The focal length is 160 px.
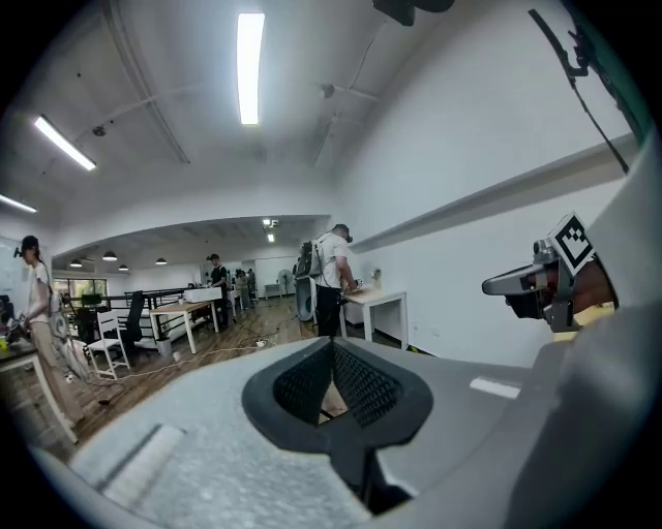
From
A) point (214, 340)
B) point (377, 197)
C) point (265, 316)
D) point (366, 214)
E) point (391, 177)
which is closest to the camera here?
point (391, 177)

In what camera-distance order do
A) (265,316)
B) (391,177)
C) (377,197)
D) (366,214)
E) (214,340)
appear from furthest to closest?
(265,316) → (214,340) → (366,214) → (377,197) → (391,177)

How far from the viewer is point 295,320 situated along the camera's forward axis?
3767 mm

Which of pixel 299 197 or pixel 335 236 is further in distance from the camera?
pixel 299 197

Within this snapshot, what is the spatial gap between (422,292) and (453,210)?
0.906 meters

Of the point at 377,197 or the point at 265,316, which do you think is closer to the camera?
the point at 377,197

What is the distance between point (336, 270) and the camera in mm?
1678

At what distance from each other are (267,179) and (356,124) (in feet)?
6.073

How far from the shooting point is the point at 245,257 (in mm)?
5522

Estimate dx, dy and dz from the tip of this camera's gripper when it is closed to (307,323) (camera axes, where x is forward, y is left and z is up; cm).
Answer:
(331.3, 52.0, -137.6)

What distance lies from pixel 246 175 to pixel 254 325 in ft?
11.140

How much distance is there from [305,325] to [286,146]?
12.125 feet

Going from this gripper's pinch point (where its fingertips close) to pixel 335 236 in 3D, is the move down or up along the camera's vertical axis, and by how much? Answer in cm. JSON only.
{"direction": "up", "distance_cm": 35.2}

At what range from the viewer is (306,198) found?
2.889 meters

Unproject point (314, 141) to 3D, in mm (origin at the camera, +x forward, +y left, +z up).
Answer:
(2408, 273, 2191)

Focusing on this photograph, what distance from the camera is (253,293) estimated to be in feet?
18.729

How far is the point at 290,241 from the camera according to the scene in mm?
6159

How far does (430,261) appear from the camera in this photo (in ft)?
4.695

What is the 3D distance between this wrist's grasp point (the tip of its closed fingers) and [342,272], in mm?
1554

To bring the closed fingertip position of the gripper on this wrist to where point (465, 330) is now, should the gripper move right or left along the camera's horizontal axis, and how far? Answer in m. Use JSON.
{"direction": "right", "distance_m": 1.207}

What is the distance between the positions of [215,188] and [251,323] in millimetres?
3294

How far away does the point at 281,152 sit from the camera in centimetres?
259.4

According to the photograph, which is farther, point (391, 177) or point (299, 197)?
point (299, 197)

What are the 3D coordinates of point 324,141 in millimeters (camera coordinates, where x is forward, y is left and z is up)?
(2223, 96, 2018)

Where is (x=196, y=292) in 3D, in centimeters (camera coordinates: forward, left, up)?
(262.1, 277.1, -64.6)

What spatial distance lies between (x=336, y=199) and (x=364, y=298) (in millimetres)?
2152

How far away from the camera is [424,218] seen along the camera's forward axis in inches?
55.61
